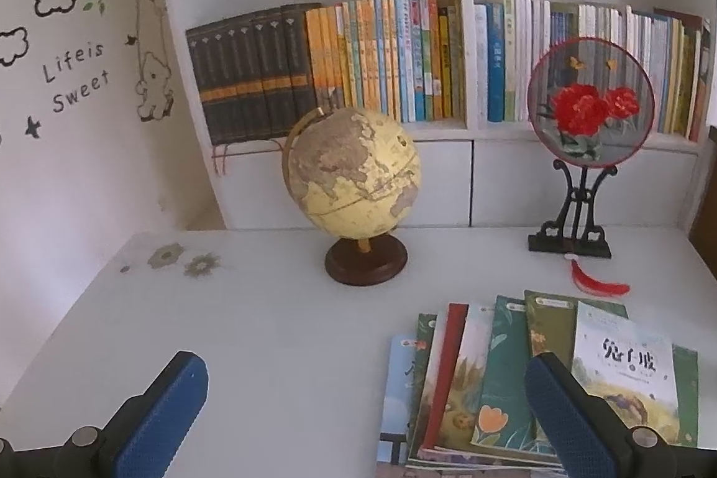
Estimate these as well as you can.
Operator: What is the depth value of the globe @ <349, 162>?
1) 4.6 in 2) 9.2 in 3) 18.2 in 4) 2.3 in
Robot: 3
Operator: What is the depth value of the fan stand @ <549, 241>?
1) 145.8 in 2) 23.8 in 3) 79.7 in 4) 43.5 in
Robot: 2
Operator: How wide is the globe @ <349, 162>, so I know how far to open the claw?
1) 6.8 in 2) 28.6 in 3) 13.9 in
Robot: 1
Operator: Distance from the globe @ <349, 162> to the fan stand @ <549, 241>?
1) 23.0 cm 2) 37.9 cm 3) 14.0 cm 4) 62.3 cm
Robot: 2
